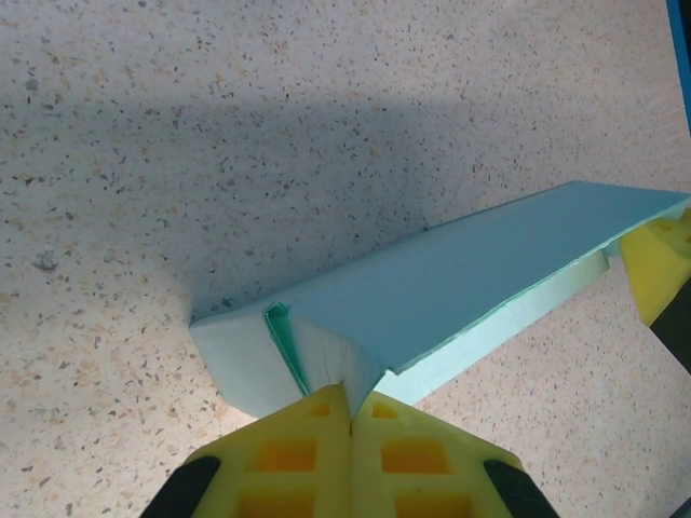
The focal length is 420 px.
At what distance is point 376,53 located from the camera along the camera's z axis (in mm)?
261

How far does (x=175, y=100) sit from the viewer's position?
0.640 ft

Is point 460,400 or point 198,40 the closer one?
point 198,40

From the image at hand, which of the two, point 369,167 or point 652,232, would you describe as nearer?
point 652,232

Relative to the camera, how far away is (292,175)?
22.2 centimetres

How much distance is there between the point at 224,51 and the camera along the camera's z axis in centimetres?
21.0

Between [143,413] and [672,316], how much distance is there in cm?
20.6

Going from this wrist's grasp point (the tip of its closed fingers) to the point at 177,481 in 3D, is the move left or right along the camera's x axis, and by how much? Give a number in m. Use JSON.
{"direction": "left", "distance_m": 0.024}

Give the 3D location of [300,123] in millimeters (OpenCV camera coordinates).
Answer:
(-24, -73, 228)

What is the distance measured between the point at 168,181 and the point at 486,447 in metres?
0.17

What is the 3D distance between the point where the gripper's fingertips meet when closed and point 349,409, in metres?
0.01

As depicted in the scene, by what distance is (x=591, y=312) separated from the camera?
35.1 cm

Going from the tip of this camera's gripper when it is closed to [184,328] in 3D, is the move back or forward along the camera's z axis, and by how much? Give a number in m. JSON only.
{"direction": "forward", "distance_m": 0.093}

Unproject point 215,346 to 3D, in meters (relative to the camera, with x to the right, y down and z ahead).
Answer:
(-0.050, 0.034, 0.163)

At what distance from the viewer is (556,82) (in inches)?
14.36

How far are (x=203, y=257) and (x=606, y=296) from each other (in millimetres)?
343

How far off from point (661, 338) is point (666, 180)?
0.40m

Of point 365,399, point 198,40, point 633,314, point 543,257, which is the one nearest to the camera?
point 365,399

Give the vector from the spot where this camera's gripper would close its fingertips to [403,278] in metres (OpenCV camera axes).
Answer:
(0.014, -0.029, 0.017)

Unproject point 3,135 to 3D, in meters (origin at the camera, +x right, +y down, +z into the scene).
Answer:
(-0.132, -0.047, 0.160)

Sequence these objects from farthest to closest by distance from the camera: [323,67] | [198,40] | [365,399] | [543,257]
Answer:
[323,67], [198,40], [543,257], [365,399]

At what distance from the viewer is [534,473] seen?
0.29 meters

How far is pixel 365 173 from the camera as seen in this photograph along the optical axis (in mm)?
247

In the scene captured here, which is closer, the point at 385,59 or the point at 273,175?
the point at 273,175

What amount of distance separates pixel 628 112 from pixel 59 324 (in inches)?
20.28

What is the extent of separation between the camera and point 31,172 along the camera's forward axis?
6.44 inches

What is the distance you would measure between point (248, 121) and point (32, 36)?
0.300 ft
